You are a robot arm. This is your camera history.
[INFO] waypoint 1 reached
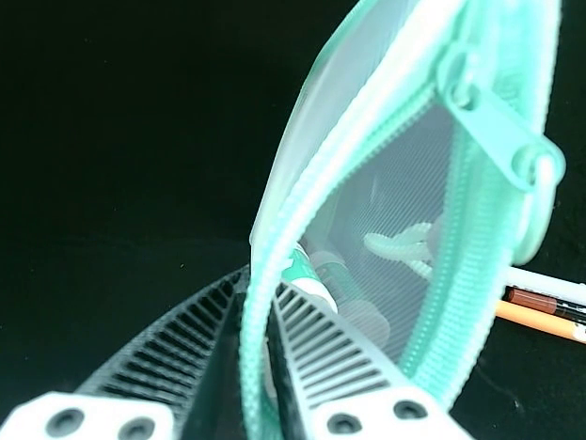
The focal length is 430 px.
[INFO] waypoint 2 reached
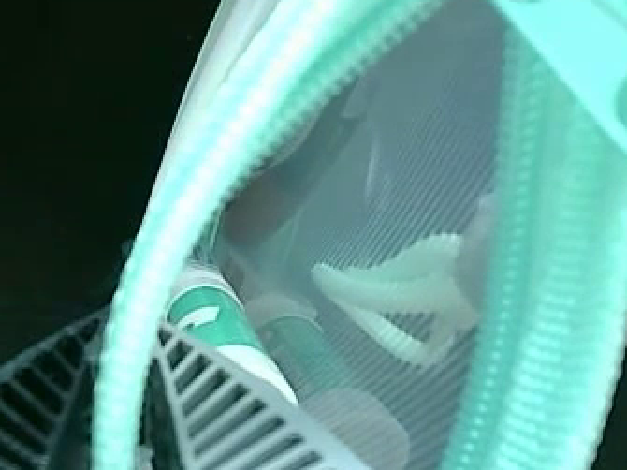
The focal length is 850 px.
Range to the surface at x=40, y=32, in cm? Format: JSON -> {"answer_cm": 22.3}
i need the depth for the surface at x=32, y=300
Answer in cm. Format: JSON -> {"answer_cm": 23.3}
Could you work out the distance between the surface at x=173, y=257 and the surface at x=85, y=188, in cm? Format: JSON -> {"answer_cm": 13.7}
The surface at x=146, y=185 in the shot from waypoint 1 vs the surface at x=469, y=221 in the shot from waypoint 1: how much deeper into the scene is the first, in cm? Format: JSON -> {"answer_cm": 14.7}
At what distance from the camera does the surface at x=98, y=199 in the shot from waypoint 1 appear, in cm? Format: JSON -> {"answer_cm": 26.7}
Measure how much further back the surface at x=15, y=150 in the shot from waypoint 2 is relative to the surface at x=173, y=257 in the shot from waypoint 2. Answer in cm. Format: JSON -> {"answer_cm": 12.4}
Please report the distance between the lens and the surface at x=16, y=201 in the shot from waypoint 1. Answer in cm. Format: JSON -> {"answer_cm": 26.8}
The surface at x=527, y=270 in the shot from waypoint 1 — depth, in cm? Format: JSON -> {"answer_cm": 25.8}
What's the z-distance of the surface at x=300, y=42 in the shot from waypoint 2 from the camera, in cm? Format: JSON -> {"answer_cm": 9.5}
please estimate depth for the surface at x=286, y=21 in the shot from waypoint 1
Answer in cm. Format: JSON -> {"answer_cm": 26.4}
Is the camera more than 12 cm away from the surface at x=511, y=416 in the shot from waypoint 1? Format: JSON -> {"answer": true}
